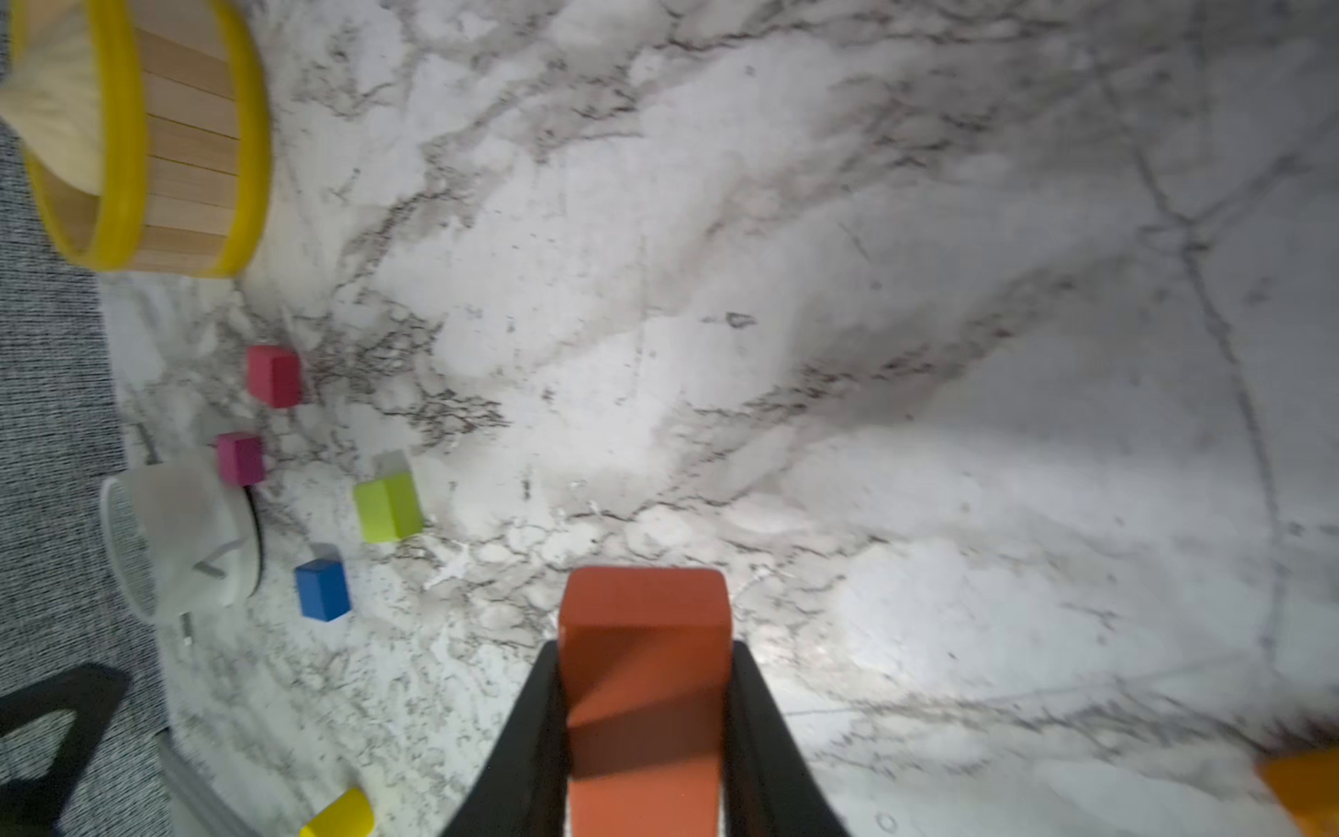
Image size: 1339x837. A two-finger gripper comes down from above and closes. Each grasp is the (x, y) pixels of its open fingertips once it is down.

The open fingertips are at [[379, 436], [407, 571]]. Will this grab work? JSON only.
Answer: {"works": true}

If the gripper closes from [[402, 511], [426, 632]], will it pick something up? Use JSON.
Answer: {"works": false, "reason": "finger_hits_object"}

